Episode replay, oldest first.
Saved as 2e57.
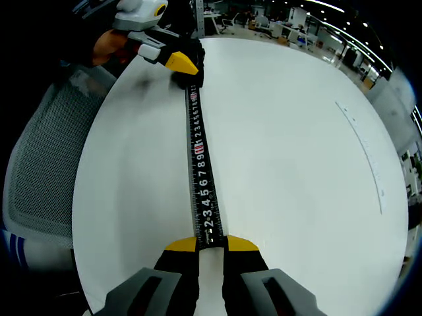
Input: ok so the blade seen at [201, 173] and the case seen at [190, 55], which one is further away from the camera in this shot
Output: case
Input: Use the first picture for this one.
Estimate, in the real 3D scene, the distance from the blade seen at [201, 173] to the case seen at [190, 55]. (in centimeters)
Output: 18.5
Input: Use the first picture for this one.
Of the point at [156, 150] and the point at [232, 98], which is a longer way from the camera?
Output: point at [232, 98]
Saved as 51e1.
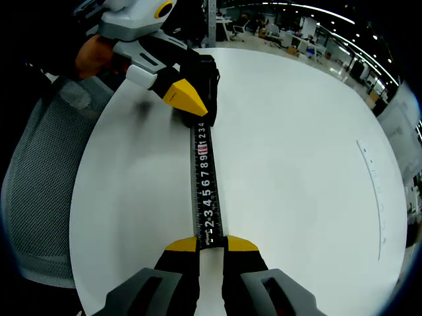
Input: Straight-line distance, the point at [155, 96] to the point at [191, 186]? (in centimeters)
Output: 17.5
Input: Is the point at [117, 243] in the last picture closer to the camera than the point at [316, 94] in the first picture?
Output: Yes
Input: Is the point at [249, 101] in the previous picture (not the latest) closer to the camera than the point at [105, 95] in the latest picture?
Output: Yes
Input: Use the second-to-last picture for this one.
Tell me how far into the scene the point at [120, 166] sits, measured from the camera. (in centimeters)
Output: 15.4
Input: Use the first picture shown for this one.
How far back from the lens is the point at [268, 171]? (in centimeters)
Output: 14.8
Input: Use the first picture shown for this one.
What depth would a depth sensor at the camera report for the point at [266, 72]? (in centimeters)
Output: 22.6
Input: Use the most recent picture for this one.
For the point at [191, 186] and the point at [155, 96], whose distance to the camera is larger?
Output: point at [155, 96]
